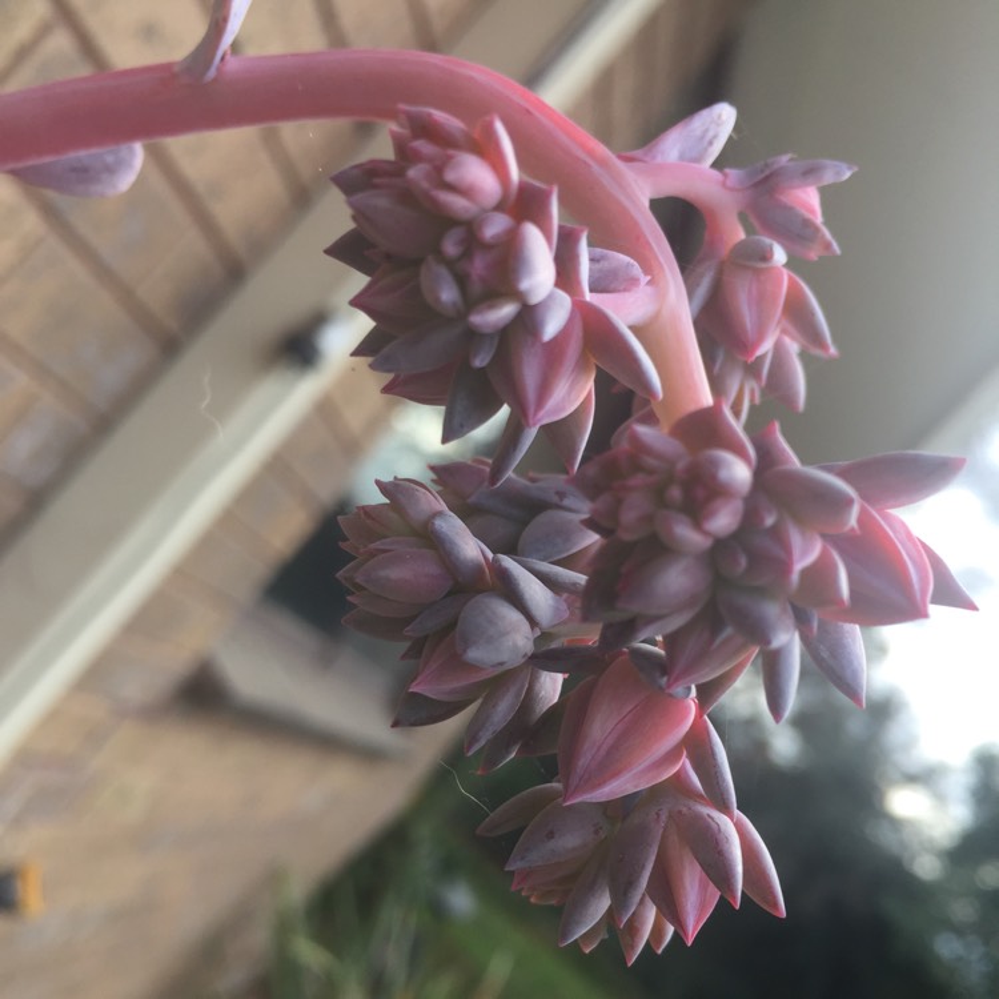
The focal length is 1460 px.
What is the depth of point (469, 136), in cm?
16.2
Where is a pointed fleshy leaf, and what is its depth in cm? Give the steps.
Location: (898, 477)
Edge pixels: (822, 466), (963, 466)
Apparent span = 963 - 822 = 141 px
Actual span ≈ 1.5 cm
Distance from the camera = focal length * actual span / apparent span = 1460 * 1.5 / 141 = 15.5 cm
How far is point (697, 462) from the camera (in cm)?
14.9
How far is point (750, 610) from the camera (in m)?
0.148
